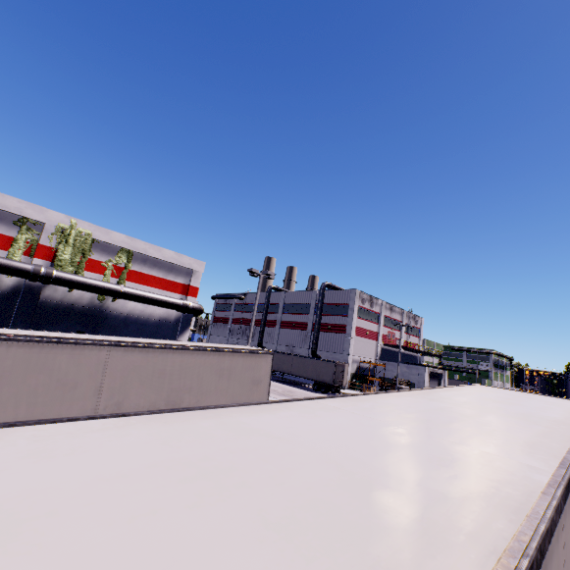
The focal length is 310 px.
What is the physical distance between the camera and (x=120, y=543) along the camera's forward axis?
3.93 feet

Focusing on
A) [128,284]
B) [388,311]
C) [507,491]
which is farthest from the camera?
[388,311]

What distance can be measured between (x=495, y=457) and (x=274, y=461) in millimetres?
1989

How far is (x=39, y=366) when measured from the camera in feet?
32.1

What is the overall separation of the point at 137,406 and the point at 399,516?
12161mm

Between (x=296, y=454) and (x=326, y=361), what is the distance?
38.3 meters

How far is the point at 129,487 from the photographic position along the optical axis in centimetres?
160

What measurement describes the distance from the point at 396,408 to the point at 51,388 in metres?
10.6

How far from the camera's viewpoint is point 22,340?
375 inches

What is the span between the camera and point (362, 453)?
2418 millimetres

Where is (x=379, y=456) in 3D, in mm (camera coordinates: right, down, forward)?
(727, 1323, 2392)

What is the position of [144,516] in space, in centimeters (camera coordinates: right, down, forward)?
(-60, 100, 137)

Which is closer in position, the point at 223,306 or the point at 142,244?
the point at 142,244

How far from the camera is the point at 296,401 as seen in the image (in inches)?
162

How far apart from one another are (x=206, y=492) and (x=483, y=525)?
1.42m

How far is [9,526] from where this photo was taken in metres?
1.23

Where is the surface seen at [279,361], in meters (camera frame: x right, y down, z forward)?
(-0.78, 11.23, 45.68)

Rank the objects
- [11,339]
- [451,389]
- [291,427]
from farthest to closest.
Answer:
[11,339] > [451,389] > [291,427]

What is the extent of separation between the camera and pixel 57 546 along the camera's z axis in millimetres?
1148

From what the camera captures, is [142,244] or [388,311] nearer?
[142,244]

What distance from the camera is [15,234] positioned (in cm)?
2069

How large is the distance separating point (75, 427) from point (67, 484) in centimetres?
93
